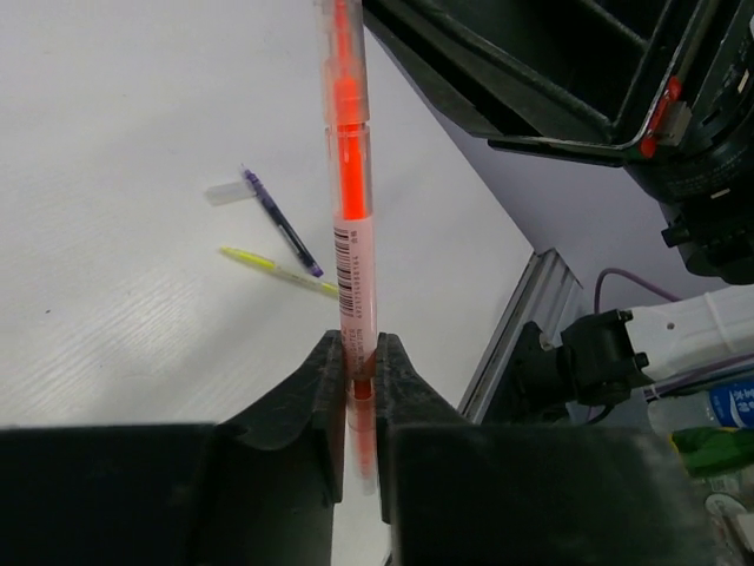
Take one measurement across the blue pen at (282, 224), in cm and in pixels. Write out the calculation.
Actual size ~ 12.1 cm
Endpoints: (241, 165), (318, 276)
Size in the image = sqrt((318 - 241)**2 + (276 - 165)**2) = 135 px
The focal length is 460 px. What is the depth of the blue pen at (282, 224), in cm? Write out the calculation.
Distance from the camera = focal length * actual size / size in the image = 460 * 12.1 / 135 = 41.2 cm
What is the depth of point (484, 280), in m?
0.605
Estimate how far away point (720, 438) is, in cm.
64.1
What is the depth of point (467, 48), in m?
0.100
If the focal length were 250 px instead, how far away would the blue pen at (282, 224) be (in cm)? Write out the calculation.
Distance from the camera = focal length * actual size / size in the image = 250 * 12.1 / 135 = 22.4 cm
